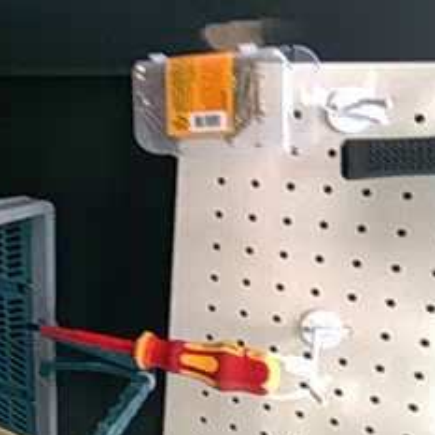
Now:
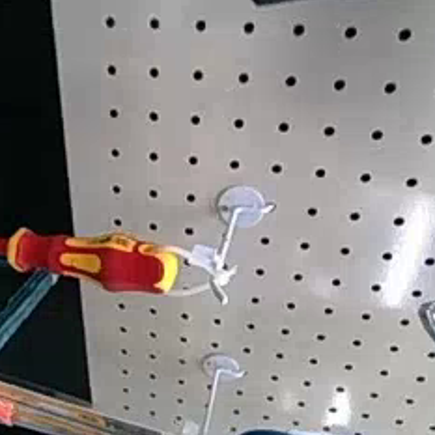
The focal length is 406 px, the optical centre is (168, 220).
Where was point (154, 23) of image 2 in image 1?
[255, 183]
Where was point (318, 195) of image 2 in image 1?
[390, 321]
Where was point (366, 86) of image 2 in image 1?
[424, 236]
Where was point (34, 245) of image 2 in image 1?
[157, 347]
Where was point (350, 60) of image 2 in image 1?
[409, 216]
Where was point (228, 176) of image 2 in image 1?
[310, 301]
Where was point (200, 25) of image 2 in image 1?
[290, 186]
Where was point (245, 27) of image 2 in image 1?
[325, 188]
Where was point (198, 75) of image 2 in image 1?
[287, 221]
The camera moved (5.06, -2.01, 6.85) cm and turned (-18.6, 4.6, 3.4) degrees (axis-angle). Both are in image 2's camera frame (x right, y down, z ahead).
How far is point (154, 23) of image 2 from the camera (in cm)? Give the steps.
In image 1: (255, 183)
Lens distortion: small
Corrected for the turn = (255, 183) rotated by (18.6, -4.6, -3.4) degrees = (221, 38)
Shift in x = 221 - 154 = 67 px
Pixels from centre = 221 - 168 = 53 px
Depth = (focal length * move right - pixels from centre * move ahead) / shift = (406 * 5.06 - 53 * 6.85) / 67 = (2054.36 - 363.05) / 67 = 1691.31 / 67 = 25.2 cm
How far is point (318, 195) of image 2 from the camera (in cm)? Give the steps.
In image 1: (390, 321)
Lens distortion: small
Corrected for the turn = (390, 321) rotated by (18.6, -4.6, -3.4) degrees = (347, 174)
Shift in x = 347 - 318 = 29 px
Pixels from centre = 347 - 168 = 179 px
Depth = (focal length * move right - pixels from centre * move ahead) / shift = (406 * 5.06 - 179 * 6.85) / 29 = (2054.36 - 1226.15) / 29 = 828.21 / 29 = 28.6 cm
